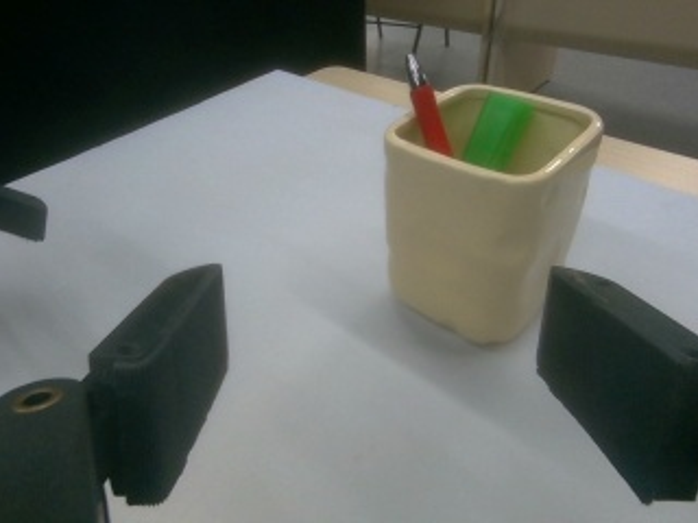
Prompt: which is nearer, pixel (x=241, y=205) or the green marker located at (x=498, y=129)
Use a full sentence.
Response: Between pixel (x=241, y=205) and the green marker located at (x=498, y=129), the one closer to the camera is the green marker located at (x=498, y=129).

Prompt: Distance of pixel (x=25, y=138) from camera < 10 in?
Response: No.

Prompt: Which one is deeper in the image, pixel (x=472, y=125) or pixel (x=116, y=192)? Use a full sentence.
Response: From the camera's viewpoint, the farther of pixel (x=116, y=192) and pixel (x=472, y=125) is pixel (x=116, y=192).

Prompt: i need the depth for pixel (x=686, y=391)
Use a full sentence.
Response: The camera depth at pixel (x=686, y=391) is 2.6 in.

Prompt: From the camera's point of view, is pixel (x=230, y=247) more than 8 in away?
Response: Yes.

Prompt: What's the 3D distance pixel (x=686, y=391) to the green marker located at (x=498, y=129)? Use a full sentence.
Response: Taking depth into account, pixel (x=686, y=391) and the green marker located at (x=498, y=129) are 7.8 in apart.

Prompt: Distance of pixel (x=378, y=216) from the lens? Use a full sentence.
Response: Relative to the camera, pixel (x=378, y=216) sits at a depth of 14.3 in.

